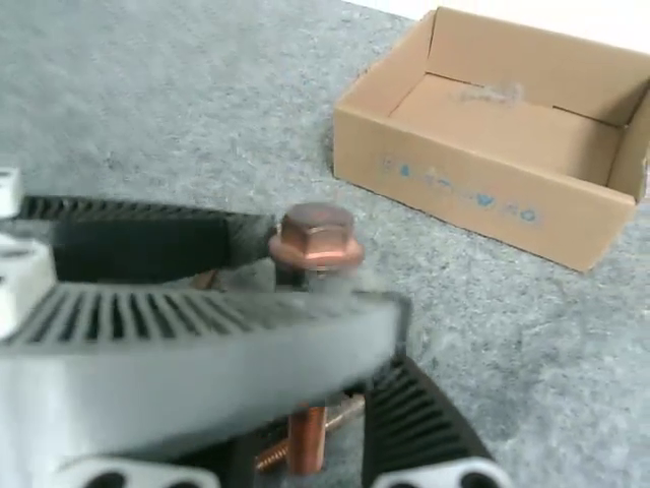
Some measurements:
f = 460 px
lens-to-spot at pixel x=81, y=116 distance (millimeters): 321
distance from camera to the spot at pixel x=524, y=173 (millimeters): 211
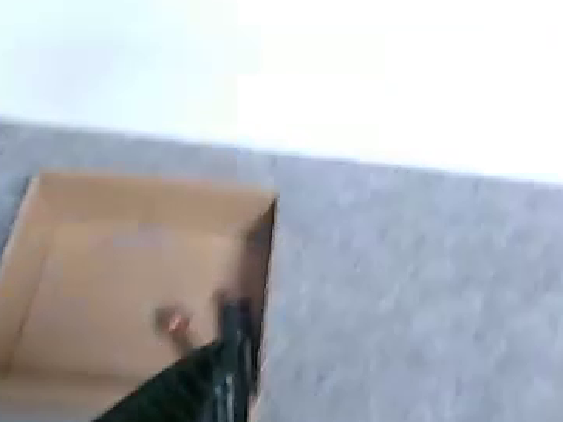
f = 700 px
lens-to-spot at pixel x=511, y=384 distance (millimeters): 415
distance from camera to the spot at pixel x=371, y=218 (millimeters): 492
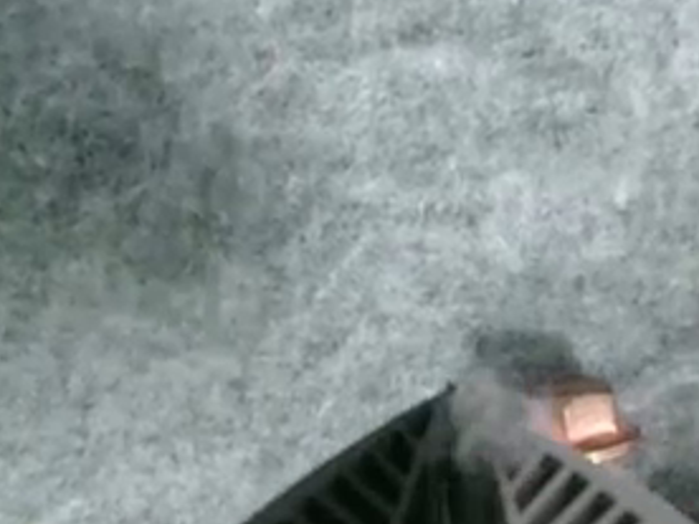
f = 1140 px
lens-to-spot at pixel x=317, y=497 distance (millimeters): 110
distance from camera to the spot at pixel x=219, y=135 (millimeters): 169
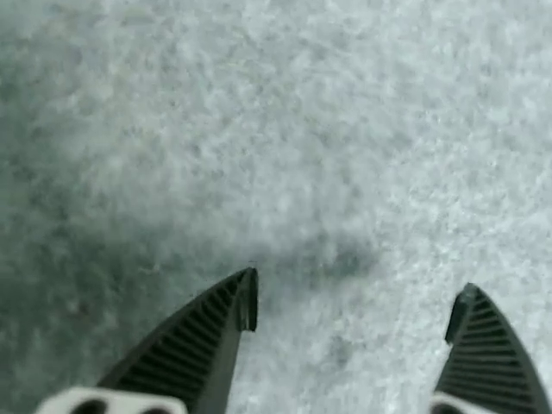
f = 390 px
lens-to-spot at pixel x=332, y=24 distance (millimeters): 158
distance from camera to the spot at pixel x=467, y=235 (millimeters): 150
